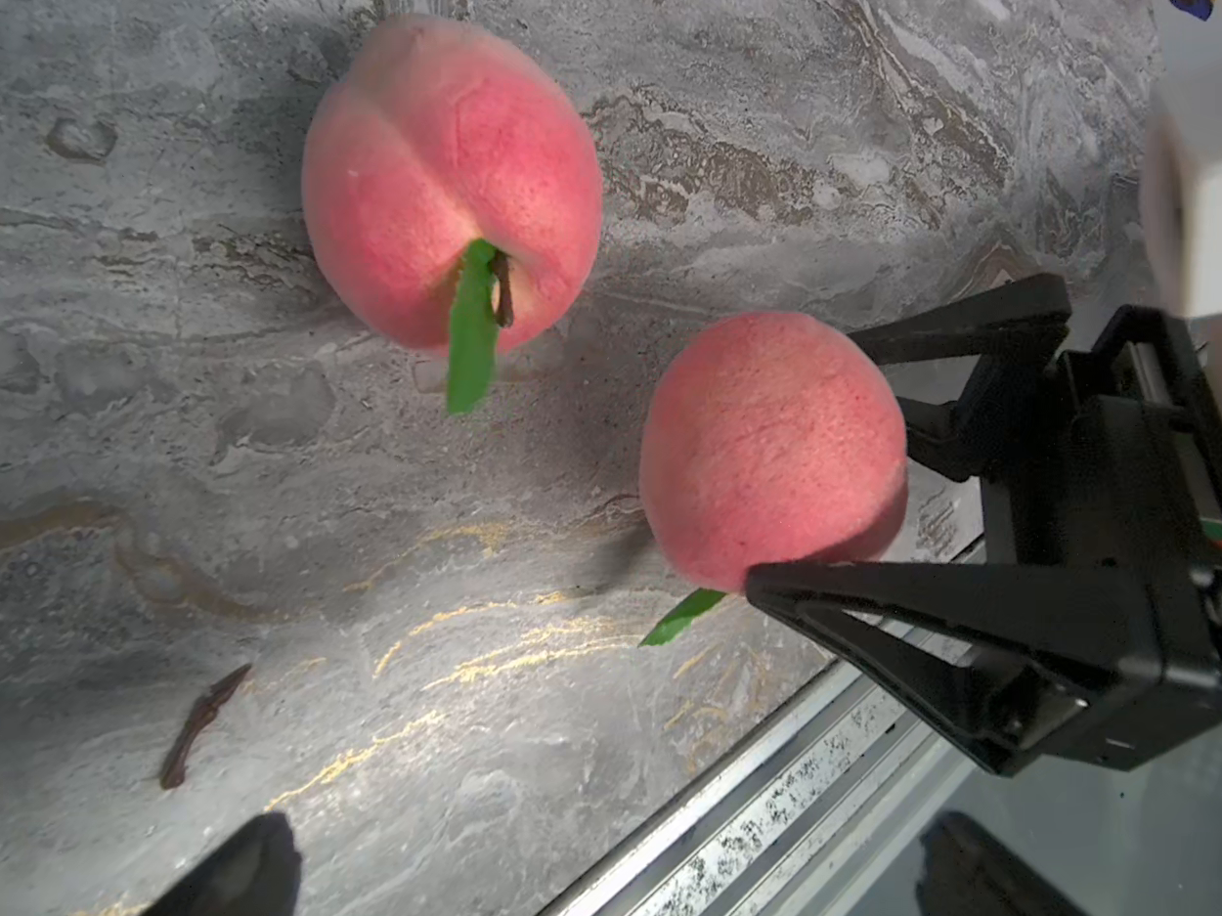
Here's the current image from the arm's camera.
> Width of the big pink peach at [449, 149] greater than 0.04 m? Reply YES or NO.
YES
> How far is the big pink peach at [449, 149] from me, looking through this camera in m? Digits only.
0.14
